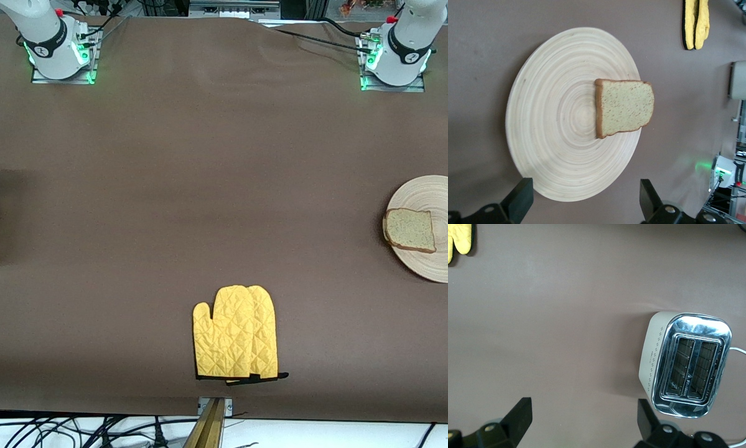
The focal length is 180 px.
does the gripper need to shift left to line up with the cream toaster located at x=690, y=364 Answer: no
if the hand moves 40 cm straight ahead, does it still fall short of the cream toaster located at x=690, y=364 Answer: no
